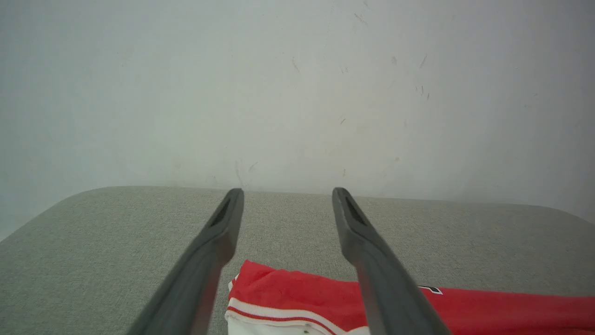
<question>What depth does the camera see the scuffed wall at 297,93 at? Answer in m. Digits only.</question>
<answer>0.480</answer>
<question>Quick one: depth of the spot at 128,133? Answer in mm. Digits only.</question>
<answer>507</answer>
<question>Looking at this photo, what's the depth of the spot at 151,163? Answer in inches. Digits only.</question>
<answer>21.3</answer>
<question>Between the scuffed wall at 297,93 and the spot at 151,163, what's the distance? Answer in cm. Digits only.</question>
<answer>38.1</answer>
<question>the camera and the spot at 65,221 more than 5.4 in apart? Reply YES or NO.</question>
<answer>YES</answer>
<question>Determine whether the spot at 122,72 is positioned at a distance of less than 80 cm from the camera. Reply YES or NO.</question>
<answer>YES</answer>
